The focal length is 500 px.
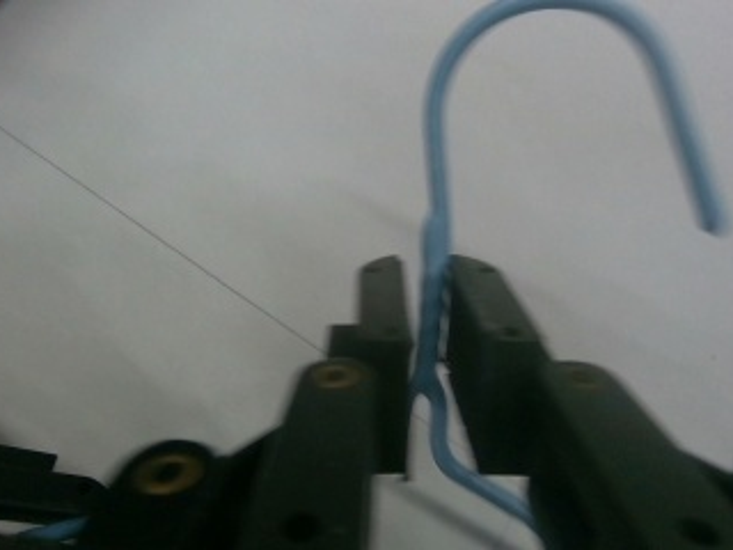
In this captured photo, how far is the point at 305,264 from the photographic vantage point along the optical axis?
17.7 centimetres

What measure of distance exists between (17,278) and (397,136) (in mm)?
149

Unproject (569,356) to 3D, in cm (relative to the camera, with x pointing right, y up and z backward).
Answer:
(6.6, -2.7, -16.1)

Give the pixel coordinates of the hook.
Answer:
(557, 5)

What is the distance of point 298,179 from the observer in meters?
0.188

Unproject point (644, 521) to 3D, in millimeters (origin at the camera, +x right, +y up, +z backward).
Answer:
(26, -23, -46)

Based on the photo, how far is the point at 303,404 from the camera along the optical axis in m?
0.066

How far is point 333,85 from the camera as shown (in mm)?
201

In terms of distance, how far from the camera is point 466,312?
0.286 ft

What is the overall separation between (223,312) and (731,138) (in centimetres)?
19.9

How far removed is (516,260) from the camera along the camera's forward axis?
17.3cm

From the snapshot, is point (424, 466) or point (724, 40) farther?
point (724, 40)

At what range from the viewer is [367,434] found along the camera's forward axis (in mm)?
61

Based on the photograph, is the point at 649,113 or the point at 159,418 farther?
the point at 649,113

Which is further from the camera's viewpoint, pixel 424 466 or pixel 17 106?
pixel 17 106

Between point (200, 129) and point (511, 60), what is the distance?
0.128m

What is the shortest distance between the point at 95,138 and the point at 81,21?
0.205 feet

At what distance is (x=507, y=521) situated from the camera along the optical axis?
0.480 ft
